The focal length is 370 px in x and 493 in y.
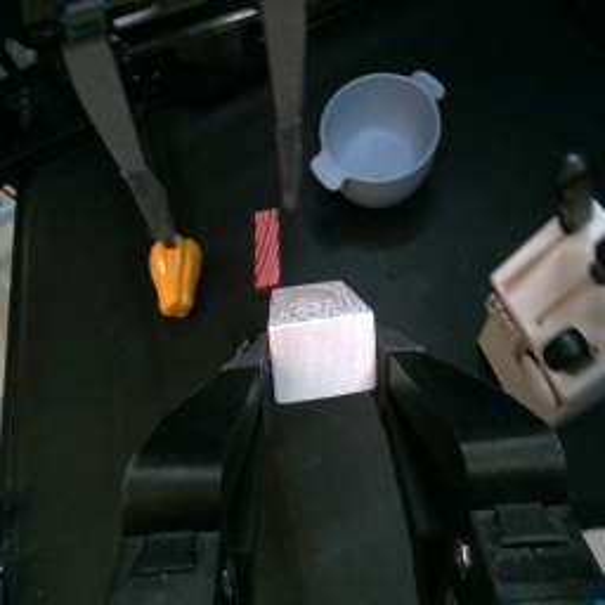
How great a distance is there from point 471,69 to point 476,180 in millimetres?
136

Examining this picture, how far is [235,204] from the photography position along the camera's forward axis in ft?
1.341

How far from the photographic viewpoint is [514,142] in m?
0.387

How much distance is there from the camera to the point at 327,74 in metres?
0.476

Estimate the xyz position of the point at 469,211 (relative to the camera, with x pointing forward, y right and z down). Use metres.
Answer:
(0.362, 0.161, -0.065)

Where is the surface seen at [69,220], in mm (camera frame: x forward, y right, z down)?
(445, -284, -72)

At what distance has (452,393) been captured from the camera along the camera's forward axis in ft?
0.298

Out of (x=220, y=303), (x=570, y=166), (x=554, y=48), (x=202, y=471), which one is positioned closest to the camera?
(x=202, y=471)

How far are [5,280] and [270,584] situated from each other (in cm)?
39.1

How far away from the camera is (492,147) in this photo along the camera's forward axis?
1.275 feet

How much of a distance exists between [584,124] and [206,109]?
0.433 metres

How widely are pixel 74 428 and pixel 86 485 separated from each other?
45 millimetres

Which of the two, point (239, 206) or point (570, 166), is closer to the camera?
point (570, 166)

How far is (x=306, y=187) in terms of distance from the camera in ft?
1.321

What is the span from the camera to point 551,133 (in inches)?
15.14

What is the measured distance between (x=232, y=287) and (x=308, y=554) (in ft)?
0.633

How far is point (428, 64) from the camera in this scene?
45.4 centimetres

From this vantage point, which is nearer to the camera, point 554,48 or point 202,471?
point 202,471

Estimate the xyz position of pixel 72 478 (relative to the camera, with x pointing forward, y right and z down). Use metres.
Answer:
(0.320, -0.202, 0.116)

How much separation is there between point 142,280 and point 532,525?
0.390 m

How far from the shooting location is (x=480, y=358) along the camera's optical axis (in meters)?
0.305

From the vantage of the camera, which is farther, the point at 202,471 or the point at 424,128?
the point at 424,128

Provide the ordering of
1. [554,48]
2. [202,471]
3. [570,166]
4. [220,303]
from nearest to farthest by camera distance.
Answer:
1. [202,471]
2. [570,166]
3. [220,303]
4. [554,48]
